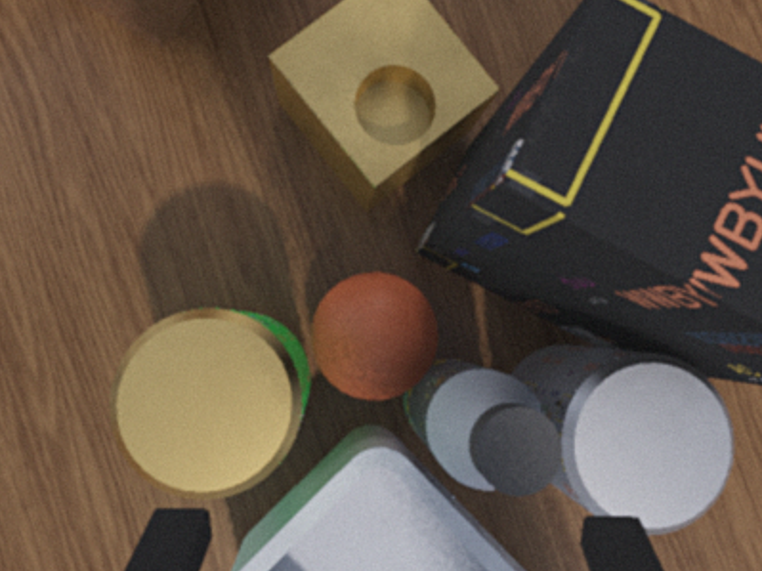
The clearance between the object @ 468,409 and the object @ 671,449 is 0.6 cm.
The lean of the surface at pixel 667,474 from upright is 90 deg.
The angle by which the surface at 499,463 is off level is 0 deg.
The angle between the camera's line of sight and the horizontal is 85 deg.
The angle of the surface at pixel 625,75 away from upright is 90 deg.
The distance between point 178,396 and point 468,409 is 11.1 cm.
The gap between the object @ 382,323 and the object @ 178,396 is 0.5 cm.
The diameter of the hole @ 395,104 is 3.8 cm.
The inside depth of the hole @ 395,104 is 2.2 cm.
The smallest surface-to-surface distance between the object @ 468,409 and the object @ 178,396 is 5.2 cm.
